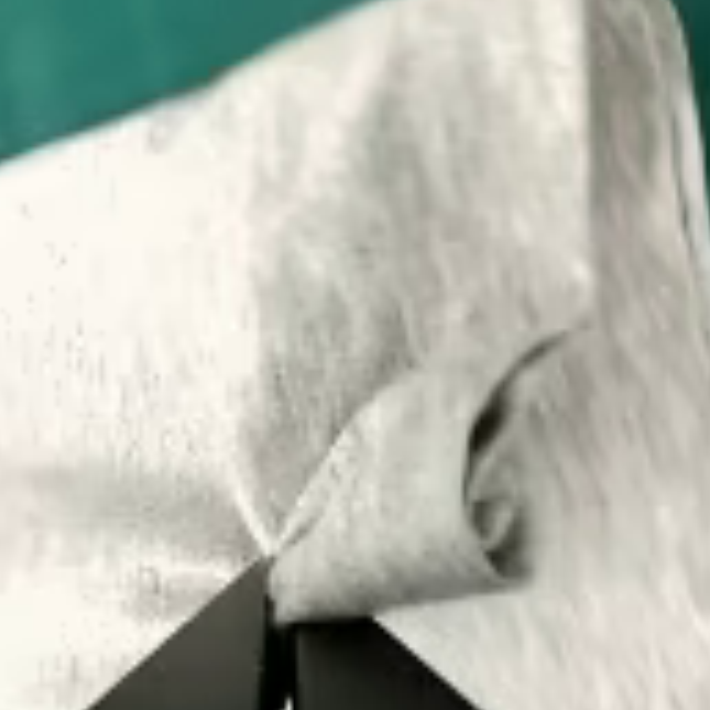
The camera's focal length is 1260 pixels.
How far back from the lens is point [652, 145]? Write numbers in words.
Nineteen centimetres.
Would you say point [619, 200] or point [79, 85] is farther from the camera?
Point [79, 85].
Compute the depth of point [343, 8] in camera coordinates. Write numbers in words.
Twenty-two centimetres.
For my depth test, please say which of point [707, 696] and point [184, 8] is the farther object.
Point [184, 8].
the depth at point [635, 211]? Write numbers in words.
Nineteen centimetres.
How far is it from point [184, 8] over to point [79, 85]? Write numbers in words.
Three centimetres.
